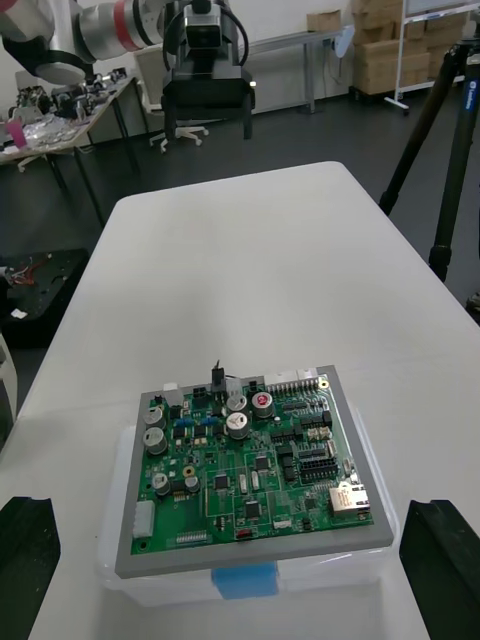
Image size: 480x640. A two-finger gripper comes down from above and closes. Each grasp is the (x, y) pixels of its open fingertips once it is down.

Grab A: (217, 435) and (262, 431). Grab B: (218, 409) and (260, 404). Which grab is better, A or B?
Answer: A

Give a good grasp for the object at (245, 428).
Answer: [[205, 435], [274, 428]]

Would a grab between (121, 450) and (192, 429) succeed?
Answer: Yes

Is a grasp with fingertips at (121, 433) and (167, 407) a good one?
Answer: No

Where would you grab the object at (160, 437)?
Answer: [[127, 441], [188, 448]]

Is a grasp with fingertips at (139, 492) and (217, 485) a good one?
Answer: Yes

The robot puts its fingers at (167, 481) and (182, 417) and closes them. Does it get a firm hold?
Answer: No

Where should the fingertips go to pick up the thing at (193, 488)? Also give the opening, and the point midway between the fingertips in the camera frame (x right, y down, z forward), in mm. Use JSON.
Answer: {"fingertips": [[167, 515], [175, 461]], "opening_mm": 44, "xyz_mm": [-50, 131, 308]}

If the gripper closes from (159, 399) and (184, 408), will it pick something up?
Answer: Yes

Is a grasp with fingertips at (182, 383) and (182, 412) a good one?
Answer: Yes

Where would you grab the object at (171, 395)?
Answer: [[156, 398], [195, 398]]

